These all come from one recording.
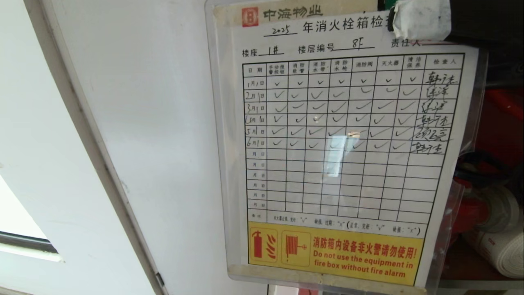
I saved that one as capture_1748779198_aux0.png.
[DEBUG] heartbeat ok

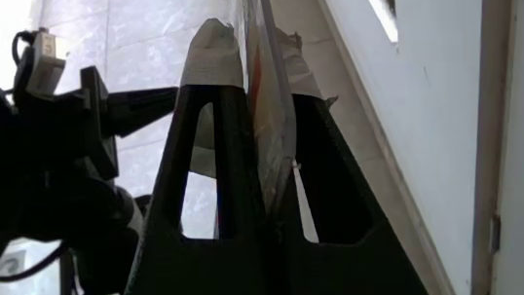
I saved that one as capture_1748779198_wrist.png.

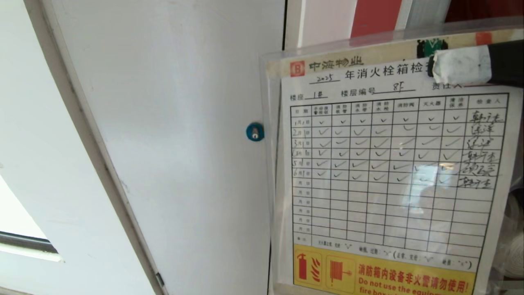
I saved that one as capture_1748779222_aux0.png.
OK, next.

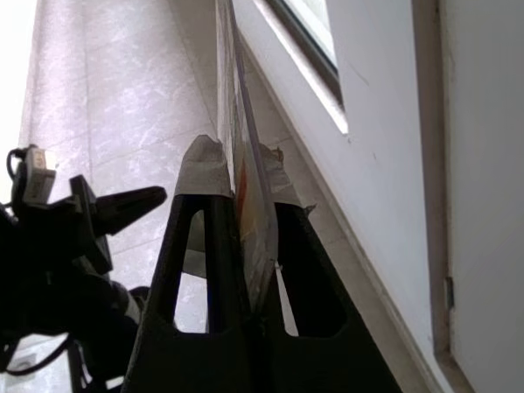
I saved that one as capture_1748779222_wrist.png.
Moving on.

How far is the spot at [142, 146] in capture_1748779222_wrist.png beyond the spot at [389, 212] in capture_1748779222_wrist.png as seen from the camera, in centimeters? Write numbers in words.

one hundred fifty centimetres

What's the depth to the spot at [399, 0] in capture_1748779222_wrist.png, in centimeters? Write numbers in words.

eighty-one centimetres

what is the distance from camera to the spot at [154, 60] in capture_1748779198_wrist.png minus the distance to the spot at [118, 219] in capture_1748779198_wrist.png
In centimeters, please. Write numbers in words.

two hundred nine centimetres

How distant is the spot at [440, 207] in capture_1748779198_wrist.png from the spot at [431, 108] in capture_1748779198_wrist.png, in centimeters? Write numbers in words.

twenty-seven centimetres

